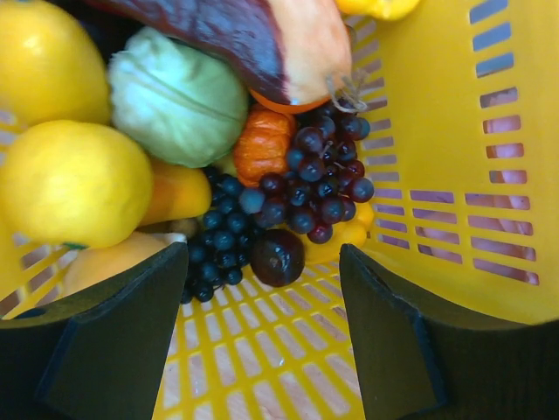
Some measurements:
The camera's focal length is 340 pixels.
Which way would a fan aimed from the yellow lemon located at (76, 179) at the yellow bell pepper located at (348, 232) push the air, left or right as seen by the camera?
right
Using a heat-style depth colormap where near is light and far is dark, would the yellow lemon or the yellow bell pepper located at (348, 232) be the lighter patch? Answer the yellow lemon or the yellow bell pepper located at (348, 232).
the yellow lemon
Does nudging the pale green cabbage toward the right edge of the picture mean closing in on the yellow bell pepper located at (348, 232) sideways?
yes
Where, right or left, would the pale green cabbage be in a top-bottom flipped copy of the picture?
left
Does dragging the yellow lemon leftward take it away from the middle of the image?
yes
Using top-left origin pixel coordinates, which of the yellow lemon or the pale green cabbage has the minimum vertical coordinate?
the pale green cabbage
